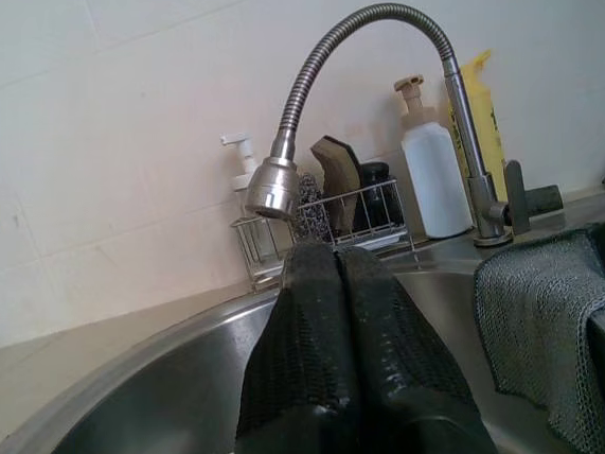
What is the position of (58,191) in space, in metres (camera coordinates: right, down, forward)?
(-0.343, -0.050, 0.606)

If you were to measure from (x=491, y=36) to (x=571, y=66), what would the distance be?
0.346 feet

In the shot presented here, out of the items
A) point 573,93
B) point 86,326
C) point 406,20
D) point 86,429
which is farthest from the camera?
point 86,326

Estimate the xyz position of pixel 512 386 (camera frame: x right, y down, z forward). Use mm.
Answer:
(180, 137, 369)

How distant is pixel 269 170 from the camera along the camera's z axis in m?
0.322

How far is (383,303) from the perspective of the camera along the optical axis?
6.9cm

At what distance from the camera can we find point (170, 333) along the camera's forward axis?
0.467 m

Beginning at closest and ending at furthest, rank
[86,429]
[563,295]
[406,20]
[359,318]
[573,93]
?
[359,318], [563,295], [86,429], [406,20], [573,93]

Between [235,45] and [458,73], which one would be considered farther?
[235,45]

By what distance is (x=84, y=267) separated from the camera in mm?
620

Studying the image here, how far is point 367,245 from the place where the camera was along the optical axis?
504mm

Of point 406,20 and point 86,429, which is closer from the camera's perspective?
point 86,429

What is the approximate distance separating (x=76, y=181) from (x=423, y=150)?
46.9 centimetres

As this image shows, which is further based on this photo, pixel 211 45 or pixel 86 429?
pixel 211 45

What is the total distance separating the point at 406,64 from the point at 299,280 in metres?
0.528

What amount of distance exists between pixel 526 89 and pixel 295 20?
0.303 metres

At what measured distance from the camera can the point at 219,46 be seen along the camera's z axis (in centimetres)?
56.2

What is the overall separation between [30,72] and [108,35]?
123 mm

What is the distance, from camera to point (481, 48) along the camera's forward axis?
0.523 meters

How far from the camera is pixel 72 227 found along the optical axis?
61.3 cm

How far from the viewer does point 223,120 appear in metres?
0.575

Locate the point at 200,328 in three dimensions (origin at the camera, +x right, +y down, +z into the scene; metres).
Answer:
(-0.110, 0.109, 0.468)

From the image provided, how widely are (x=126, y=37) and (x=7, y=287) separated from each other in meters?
0.398
